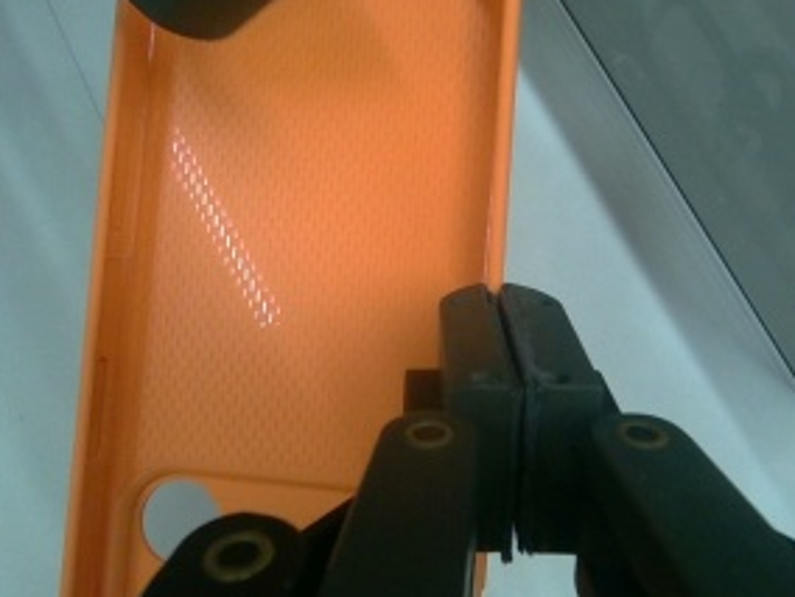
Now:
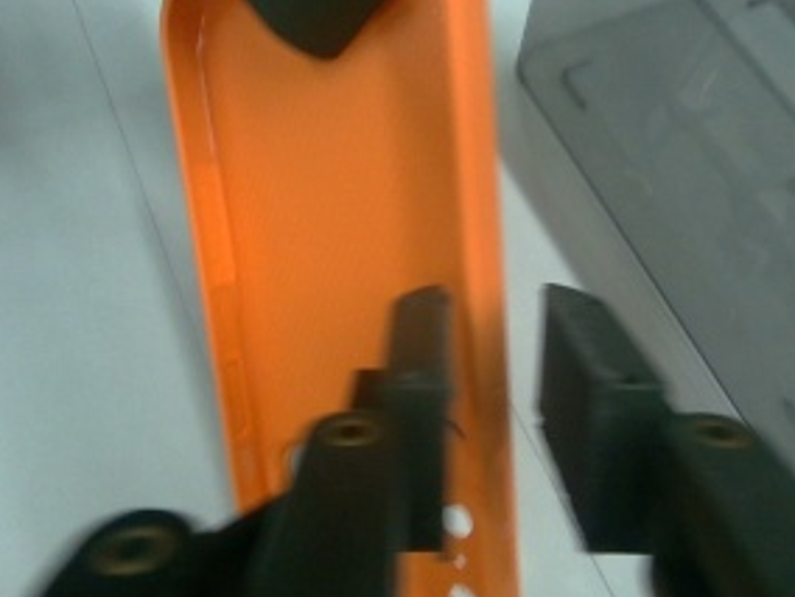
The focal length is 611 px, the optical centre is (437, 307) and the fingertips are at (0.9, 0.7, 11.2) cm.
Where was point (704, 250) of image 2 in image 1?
[722, 137]
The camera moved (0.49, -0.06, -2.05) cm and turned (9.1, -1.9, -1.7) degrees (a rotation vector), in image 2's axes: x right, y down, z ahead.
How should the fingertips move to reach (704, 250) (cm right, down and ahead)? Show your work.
Same point in image 1: (722, 137)
Lens distortion: small
Corrected for the turn = (722, 137) rotated by (-9.1, 1.9, 1.7) degrees = (742, 245)
Shift in x = 742 − 704 = 38 px
Pixels from centre = 742 − 437 = 305 px
Depth = (focal length × move right − pixels from centre × move ahead) / shift = (611 × 0.49 − 305 × (-2.05)) / 38 = (299.39 − (-625.25)) / 38 = 924.64 / 38 = 24.3 cm
Right of the camera = (x − centre x) × depth / focal length = (704 − 437) × 24.3 / 611 = 10.6 cm
Down from the camera = (y − centre y) × depth / focal length = (250 − 307) × 24.3 / 611 = -2.3 cm
From the fingertips = (right, down, depth) − fingertips = (10.6, -2.3, 24.3) − (0.9, 0.7, 11.2) = (9.7, -3.0, 13.1) cm
Would the fingertips close on that exact spot? no
